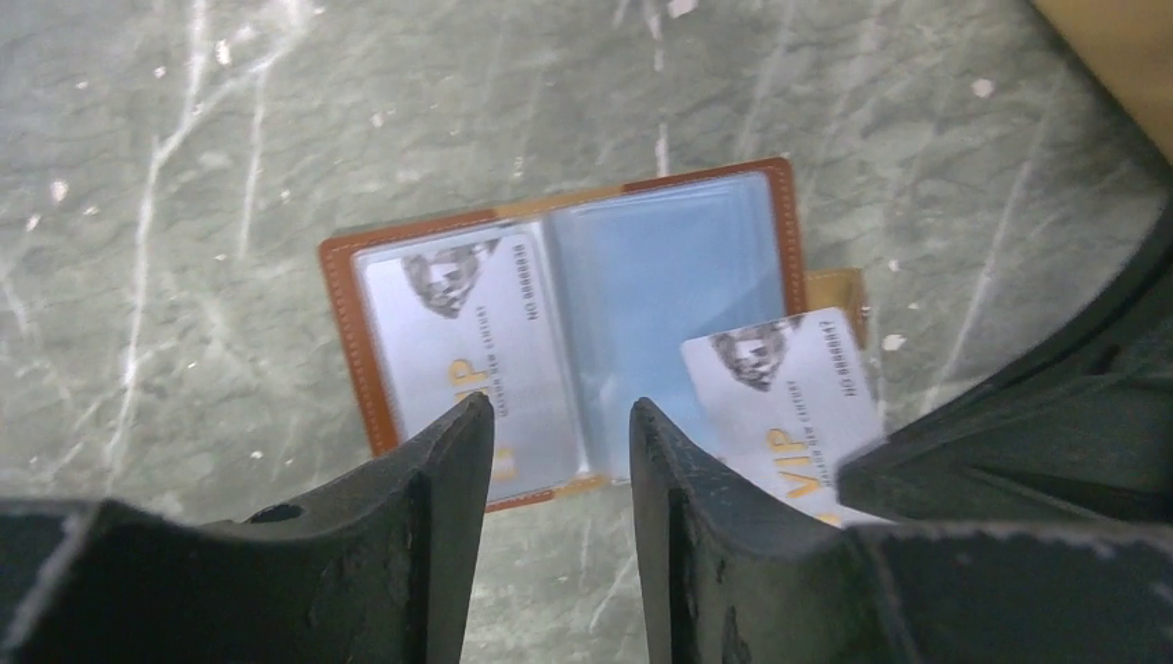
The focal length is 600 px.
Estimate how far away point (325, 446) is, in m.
0.209
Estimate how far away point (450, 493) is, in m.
0.097
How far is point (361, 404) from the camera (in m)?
0.206
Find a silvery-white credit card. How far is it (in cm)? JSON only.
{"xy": [779, 381], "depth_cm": 18.7}
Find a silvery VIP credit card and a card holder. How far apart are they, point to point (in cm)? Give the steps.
Silvery VIP credit card: at (458, 298), depth ≈ 19.5 cm
Card holder: at (531, 303), depth ≈ 19.6 cm
Gap in the image plane ≈ 2.4 cm
Depth gap = 19.6 - 19.5 = 0.1 cm
Total distance = √(gap in the image plane² + depth gap²) = √(2.4² + 0.1²) = 2.4 cm
